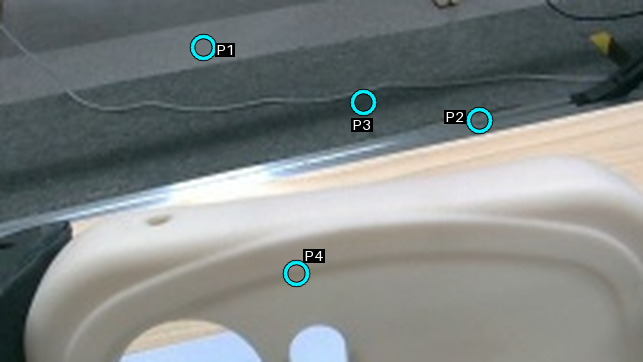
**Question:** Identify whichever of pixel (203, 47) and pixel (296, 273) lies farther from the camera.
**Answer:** Pixel (203, 47)

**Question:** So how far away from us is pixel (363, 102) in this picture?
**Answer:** 143.6 cm

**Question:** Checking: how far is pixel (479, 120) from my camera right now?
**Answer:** 138.0 cm

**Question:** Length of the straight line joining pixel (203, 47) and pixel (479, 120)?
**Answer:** 71.4 cm

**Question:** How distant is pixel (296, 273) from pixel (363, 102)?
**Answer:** 138.1 cm

